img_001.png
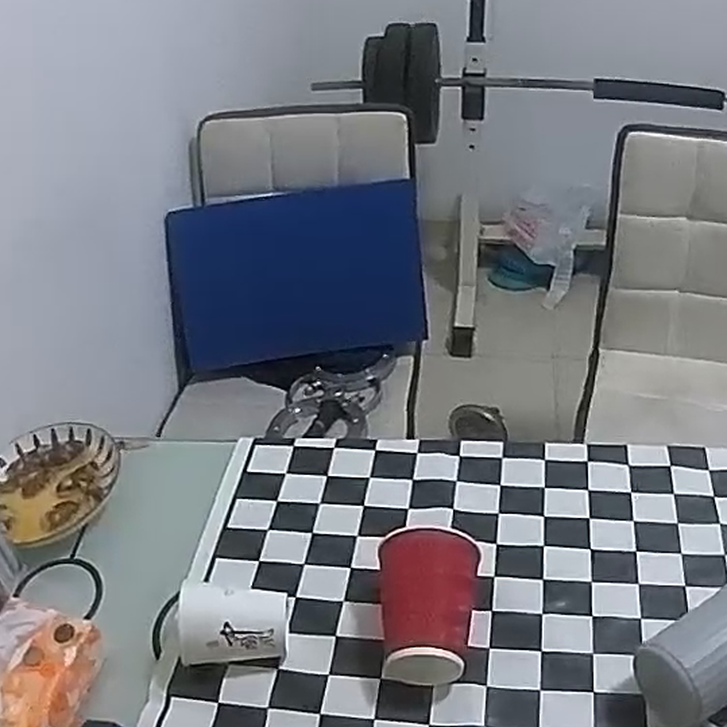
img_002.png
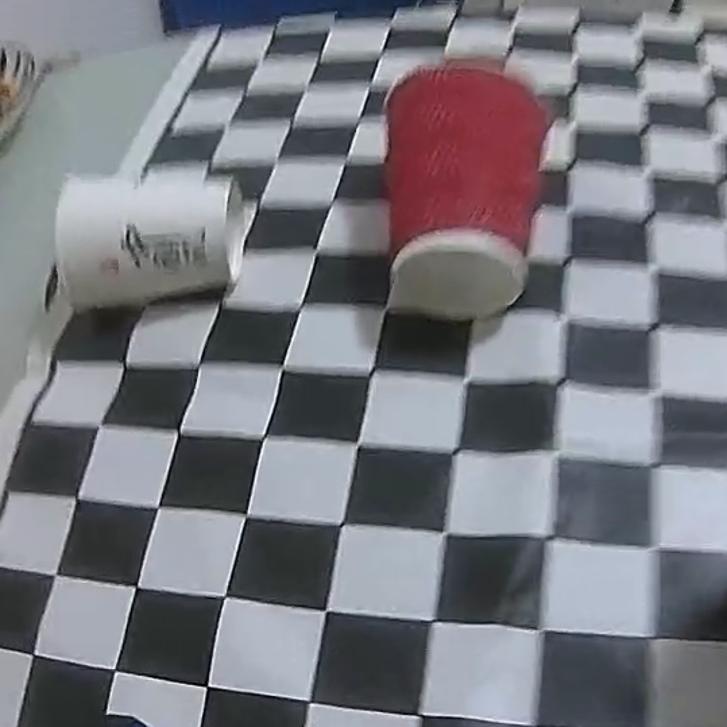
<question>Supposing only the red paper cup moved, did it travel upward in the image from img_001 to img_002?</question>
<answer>Yes</answer>
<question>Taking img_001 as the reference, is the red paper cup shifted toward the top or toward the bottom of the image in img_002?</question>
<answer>Toward the top</answer>
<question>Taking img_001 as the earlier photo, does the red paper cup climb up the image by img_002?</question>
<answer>Yes</answer>
